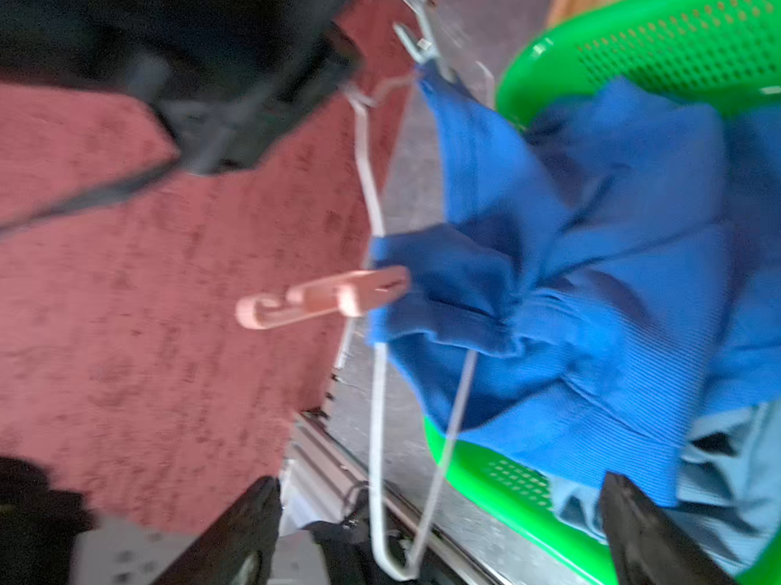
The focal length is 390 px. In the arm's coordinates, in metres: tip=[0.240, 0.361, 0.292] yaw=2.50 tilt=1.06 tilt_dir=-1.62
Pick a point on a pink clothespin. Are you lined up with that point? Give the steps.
Pink clothespin: at (355, 292)
Spot straight below the gripper: (649, 465)
Error right in the image: about -0.059 m
Error up in the image: about 0.066 m
Image right, in the arm's axes = (cos(yaw), sin(yaw)) = (cos(2.50), sin(2.50)) = (-0.801, 0.598)
Image up, in the arm's axes = (-sin(yaw), cos(yaw)) = (-0.598, -0.801)
Move = error right * image right + error up * image up = -0.059 * (-0.801, 0.598) + 0.066 * (-0.598, -0.801) = (0.008, -0.088) m
Target = tip + move = (0.240, 0.361) + (0.008, -0.088) = (0.248, 0.273) m
Distance to move = sqrt(0.008^2 + (-0.088)^2) = 0.088 m
Lined up (within 0.02 m)? 0.088 >= 0.02, so no
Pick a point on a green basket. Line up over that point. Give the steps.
Green basket: at (763, 28)
Spot straight below the gripper: (649, 465)
Error right in the image: about 0.092 m
Error up in the image: about 0.261 m
Image right, in the arm's axes = (cos(yaw), sin(yaw)) = (cos(2.50), sin(2.50)) = (-0.801, 0.598)
Image up, in the arm's axes = (-sin(yaw), cos(yaw)) = (-0.598, -0.801)
Move = error right * image right + error up * image up = 0.092 * (-0.801, 0.598) + 0.261 * (-0.598, -0.801) = (-0.230, -0.154) m
Target = tip + move = (0.240, 0.361) + (-0.230, -0.154) = (0.010, 0.207) m
Distance to move = sqrt((-0.230)^2 + (-0.154)^2) = 0.277 m
Already lined up (within 0.02 m)? 0.277 >= 0.02, so no
